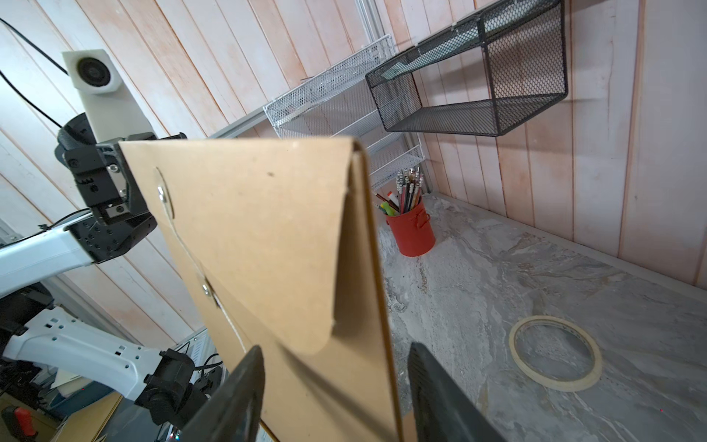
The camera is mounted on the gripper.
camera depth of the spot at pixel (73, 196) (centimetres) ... 60.9
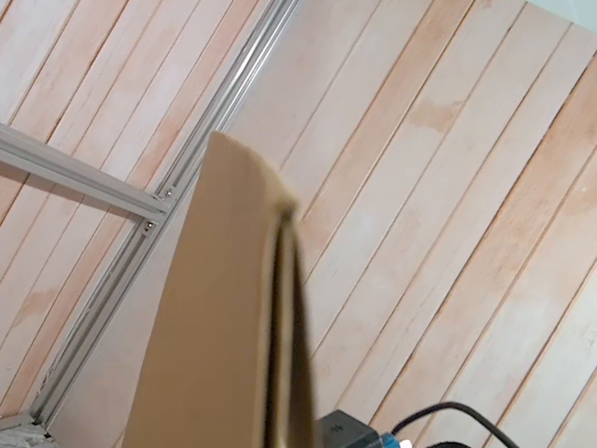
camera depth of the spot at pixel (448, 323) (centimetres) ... 83.8
